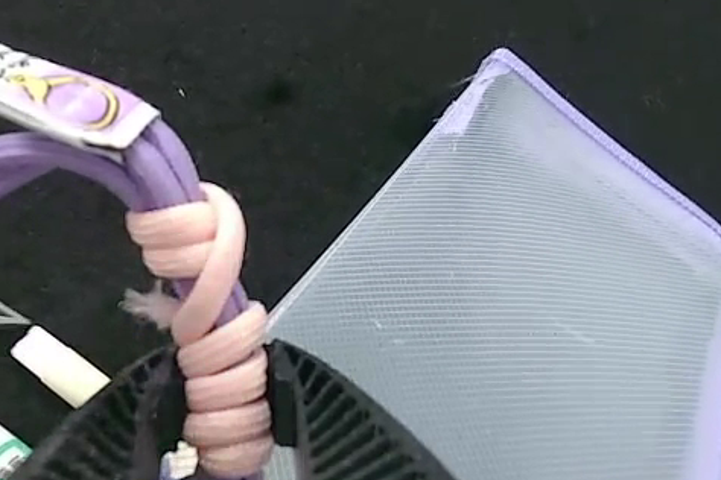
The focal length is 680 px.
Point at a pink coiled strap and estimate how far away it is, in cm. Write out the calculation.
Location: (192, 239)
Opposite edges: (172, 207), (236, 476)
Apparent span = sqrt((236 - 172)**2 + (476 - 207)**2) = 277 px
True span ~ 4.8 cm
Depth = focal length * true span / apparent span = 680 * 4.8 / 277 = 11.8 cm
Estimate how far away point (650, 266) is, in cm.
26.5
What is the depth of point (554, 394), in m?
0.232
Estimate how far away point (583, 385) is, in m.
0.235
